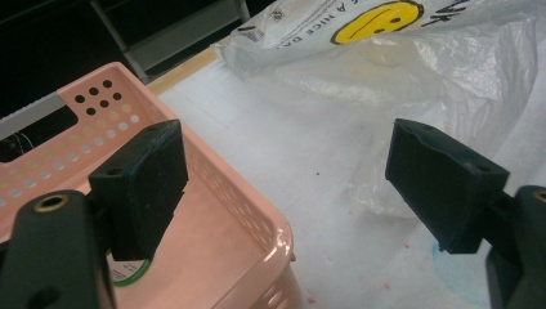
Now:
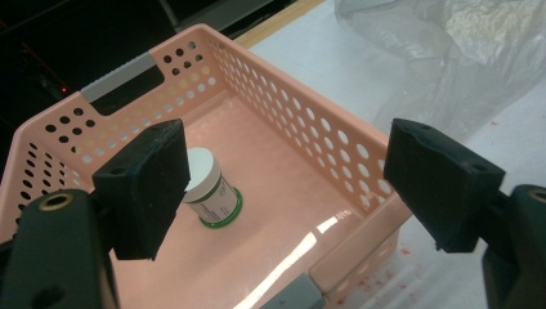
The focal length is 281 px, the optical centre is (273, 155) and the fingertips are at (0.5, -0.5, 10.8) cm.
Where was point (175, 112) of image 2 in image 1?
[94, 154]
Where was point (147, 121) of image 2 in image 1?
[60, 165]
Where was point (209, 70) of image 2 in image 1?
[130, 108]
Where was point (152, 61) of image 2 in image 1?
[61, 101]
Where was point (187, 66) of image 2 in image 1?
[104, 105]
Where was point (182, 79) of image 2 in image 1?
[99, 118]
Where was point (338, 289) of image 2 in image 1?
out of view
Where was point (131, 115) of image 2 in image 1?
[41, 159]
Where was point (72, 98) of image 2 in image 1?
out of view
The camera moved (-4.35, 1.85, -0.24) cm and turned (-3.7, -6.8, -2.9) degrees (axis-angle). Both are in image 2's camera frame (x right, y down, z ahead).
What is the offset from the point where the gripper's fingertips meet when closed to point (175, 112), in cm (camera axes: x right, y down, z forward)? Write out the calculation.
Same point in image 1: (94, 154)
Lens distortion: small
Corrected for the turn = (94, 154) rotated by (3.7, 6.8, 2.9) degrees = (138, 129)
Shift in x = 138 − 175 = -37 px
Pixels from centre = 138 − 273 = -135 px
Depth = (focal length × move right − pixels from centre × move ahead) ÷ shift = (281 × (-4.35) − (-135) × (-0.24)) ÷ (-37) = (-1222.35 − 32.4) ÷ (-37) = -1254.75 ÷ (-37) = 33.9 cm
Right of the camera = (x − centre x) × depth ÷ focal length = (175 − 273) × 33.9 ÷ 281 = -11.8 cm
Down from the camera = (y − centre y) × depth ÷ focal length = (112 − 155) × 33.9 ÷ 281 = -5.2 cm
From the fingertips = (right, down, depth) − fingertips = (-11.8, -5.2, 33.9) − (0.5, -0.5, 10.8) = (-12.3, -4.7, 23.1) cm
If I closed now, would that point be between the fingertips? no
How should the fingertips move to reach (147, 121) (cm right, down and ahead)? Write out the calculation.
Same point in image 1: (60, 165)
Lens distortion: small
Corrected for the turn = (60, 165) rotated by (3.7, 6.8, 2.9) degrees = (108, 138)
Shift in x = 108 − 147 = -39 px
Pixels from centre = 108 − 273 = -165 px
Depth = (focal length × move right − pixels from centre × move ahead) ÷ shift = (281 × (-4.35) − (-165) × (-0.24)) ÷ (-39) = (-1222.35 − 39.6) ÷ (-39) = -1261.95 ÷ (-39) = 32.4 cm
Right of the camera = (x − centre x) × depth ÷ focal length = (147 − 273) × 32.4 ÷ 281 = -14.5 cm
Down from the camera = (y − centre y) × depth ÷ focal length = (121 − 155) × 32.4 ÷ 281 = -3.9 cm
From the fingertips = (right, down, depth) − fingertips = (-14.5, -3.9, 32.4) − (0.5, -0.5, 10.8) = (-15.0, -3.4, 21.6) cm
If I closed now, would that point be between the fingertips? no
